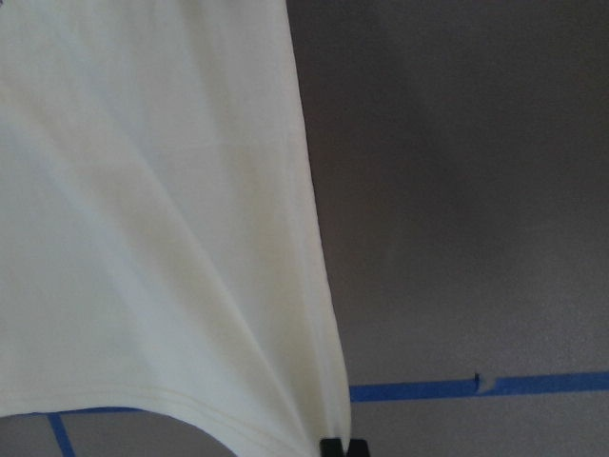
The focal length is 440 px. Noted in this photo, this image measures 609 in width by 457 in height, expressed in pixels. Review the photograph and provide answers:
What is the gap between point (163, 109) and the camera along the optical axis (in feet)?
0.709

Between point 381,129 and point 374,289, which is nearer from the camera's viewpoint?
point 381,129

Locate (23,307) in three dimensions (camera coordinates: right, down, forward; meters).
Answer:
(-0.175, 0.049, 0.272)

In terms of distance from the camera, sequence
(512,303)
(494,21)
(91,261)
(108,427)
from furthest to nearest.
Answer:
(108,427) → (91,261) → (512,303) → (494,21)

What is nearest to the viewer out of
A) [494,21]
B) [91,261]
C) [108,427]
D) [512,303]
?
[494,21]

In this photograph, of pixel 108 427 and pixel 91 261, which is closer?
pixel 91 261

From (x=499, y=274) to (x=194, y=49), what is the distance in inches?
6.98

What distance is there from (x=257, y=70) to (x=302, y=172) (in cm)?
5.0

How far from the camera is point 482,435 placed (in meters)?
0.230

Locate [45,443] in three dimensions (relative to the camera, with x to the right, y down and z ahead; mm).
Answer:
(-179, 149, 301)

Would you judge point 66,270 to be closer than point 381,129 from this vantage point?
No

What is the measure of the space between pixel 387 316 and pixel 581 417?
107mm

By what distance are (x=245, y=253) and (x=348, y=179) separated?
0.200 feet

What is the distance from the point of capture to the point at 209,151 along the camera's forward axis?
212 mm

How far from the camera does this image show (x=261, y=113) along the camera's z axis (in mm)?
203

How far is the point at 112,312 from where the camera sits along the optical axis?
25.8 centimetres

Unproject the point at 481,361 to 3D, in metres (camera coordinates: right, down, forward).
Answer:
(0.089, 0.067, 0.221)

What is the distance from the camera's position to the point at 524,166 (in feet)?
0.628

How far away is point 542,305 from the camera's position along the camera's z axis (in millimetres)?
207

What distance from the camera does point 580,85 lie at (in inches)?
7.02

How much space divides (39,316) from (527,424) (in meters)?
0.286

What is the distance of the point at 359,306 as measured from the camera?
8.89 inches

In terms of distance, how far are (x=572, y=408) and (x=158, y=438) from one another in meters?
0.238
